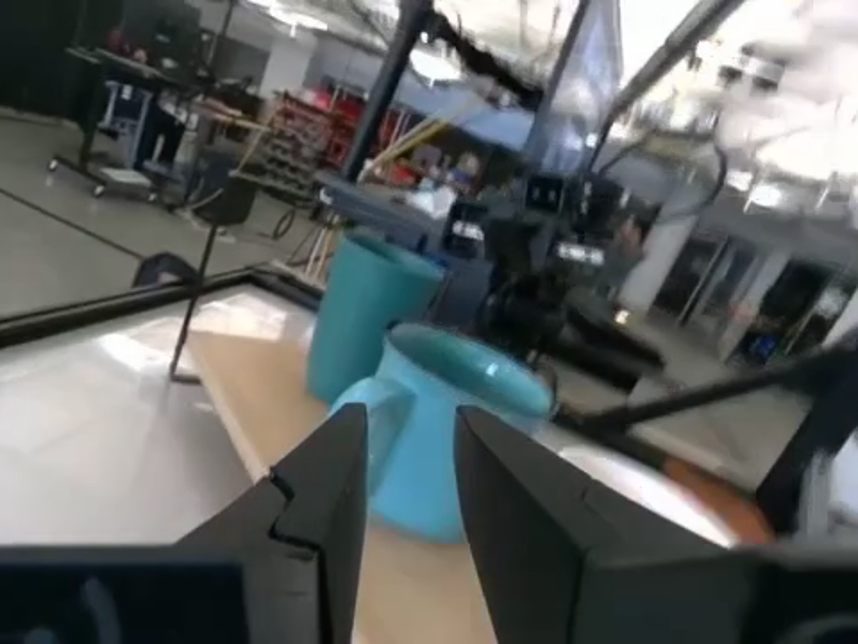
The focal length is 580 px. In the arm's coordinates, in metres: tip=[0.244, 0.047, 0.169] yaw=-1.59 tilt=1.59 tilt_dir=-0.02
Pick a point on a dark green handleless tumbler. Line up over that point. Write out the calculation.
Dark green handleless tumbler: pixel (385, 283)
Where the gripper would land: below the picture
Offset right in the picture: about 0.023 m
Offset up in the picture: about 0.284 m
Picture right, in the arm's axes = (cos(yaw), sin(yaw)) = (cos(-1.59), sin(-1.59)) = (-0.019, -1.000)
Picture up, in the arm's axes = (-sin(yaw), cos(yaw)) = (1.000, -0.019)
Move = offset right * picture right + offset up * picture up = 0.023 * (-0.019, -1.000) + 0.284 * (1.000, -0.019) = (0.284, -0.028) m
Goal = tip + move = (0.244, 0.047) + (0.284, -0.028) = (0.528, 0.019) m
Length of the move = sqrt(0.284^2 + (-0.028)^2) = 0.285 m
Lined up already (within 0.02 m)? 0.285 >= 0.02, so no
